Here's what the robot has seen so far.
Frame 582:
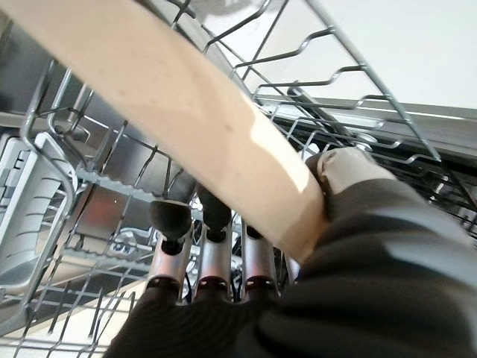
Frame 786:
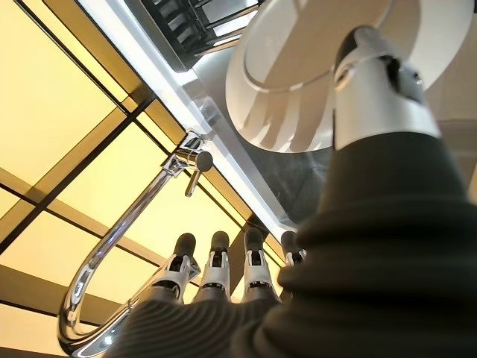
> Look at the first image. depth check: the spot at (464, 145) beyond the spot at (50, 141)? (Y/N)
Y.
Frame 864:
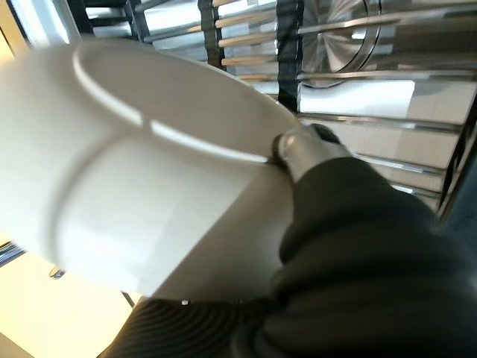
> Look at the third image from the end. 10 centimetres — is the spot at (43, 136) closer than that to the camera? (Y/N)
N.
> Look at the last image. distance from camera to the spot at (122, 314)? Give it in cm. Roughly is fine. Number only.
58
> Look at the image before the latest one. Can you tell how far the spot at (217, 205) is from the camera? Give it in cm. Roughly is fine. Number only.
67
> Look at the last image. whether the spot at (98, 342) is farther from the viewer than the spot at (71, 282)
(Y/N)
Y.
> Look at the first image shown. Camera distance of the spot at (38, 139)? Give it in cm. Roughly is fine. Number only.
19
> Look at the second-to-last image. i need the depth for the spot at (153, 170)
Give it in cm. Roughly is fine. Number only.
50
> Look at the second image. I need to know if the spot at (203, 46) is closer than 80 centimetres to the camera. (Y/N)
Y.
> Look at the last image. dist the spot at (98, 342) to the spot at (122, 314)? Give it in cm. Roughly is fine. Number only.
7
